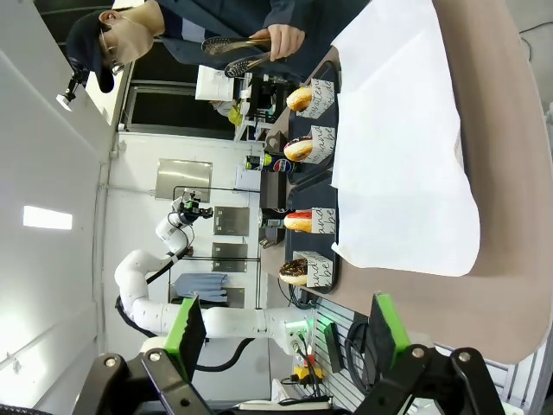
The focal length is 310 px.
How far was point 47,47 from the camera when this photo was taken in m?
2.000

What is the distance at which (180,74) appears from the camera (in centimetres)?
398.9

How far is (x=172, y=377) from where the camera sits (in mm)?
82

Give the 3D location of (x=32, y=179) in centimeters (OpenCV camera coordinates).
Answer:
(-212.2, -29.7, 211.5)

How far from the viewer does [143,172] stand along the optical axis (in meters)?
3.771

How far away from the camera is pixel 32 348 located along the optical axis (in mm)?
1904

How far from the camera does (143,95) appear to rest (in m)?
3.874

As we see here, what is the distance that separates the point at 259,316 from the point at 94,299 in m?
3.082

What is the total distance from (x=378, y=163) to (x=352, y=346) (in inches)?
21.82

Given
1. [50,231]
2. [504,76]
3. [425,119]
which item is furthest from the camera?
[50,231]

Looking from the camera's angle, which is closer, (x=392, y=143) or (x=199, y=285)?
(x=392, y=143)

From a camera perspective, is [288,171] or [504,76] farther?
[288,171]

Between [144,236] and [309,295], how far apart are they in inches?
123.65

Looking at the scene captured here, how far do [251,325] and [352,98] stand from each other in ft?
2.805

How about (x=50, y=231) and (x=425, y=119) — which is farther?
(x=50, y=231)

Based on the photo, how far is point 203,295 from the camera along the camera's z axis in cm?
355.8

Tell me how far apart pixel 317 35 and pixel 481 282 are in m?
0.690

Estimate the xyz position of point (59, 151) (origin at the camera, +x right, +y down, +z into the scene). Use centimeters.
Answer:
(-214.3, -60.8, 251.5)

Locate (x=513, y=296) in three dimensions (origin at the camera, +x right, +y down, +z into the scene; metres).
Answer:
(0.230, 0.080, 0.235)

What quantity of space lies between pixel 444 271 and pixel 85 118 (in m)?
3.726

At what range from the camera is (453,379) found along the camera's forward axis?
3.05 inches

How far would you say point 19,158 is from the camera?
190.4cm

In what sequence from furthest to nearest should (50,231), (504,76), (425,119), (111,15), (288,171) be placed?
(50,231) → (288,171) → (111,15) → (425,119) → (504,76)
